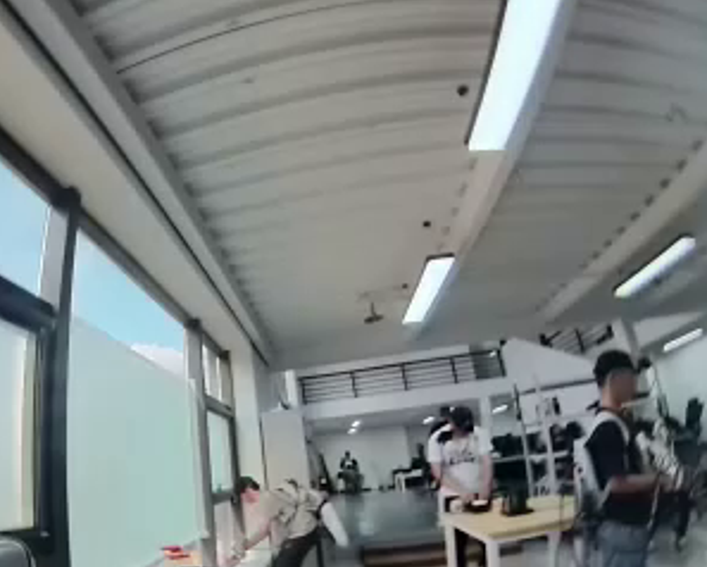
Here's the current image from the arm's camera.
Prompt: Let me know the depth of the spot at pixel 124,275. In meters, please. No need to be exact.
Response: About 1.86 meters.

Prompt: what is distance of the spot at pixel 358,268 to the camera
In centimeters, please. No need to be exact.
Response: About 335 centimeters.

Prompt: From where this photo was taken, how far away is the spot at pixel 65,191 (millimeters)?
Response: About 1319 millimeters.

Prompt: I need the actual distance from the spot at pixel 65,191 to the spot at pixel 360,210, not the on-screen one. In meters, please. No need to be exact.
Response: About 1.85 meters.

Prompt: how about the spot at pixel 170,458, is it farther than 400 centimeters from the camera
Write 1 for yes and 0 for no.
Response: 0

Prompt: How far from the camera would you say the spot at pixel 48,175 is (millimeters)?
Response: About 1223 millimeters.

